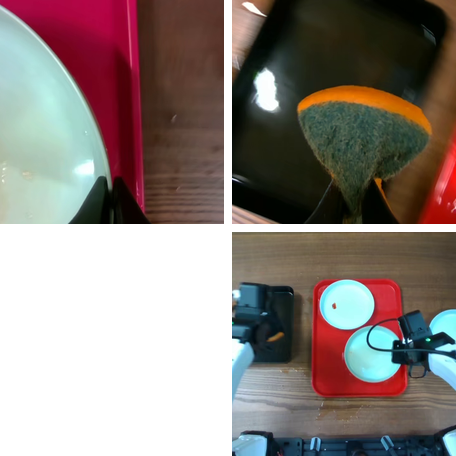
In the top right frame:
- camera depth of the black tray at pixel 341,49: 24.3 centimetres
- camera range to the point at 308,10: 24.4 centimetres
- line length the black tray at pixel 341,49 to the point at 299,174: 15.4 centimetres
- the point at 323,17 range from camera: 24.4 centimetres
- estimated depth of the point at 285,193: 23.5 centimetres
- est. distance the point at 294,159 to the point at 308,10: 17.8 centimetres
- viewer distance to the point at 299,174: 23.6 centimetres
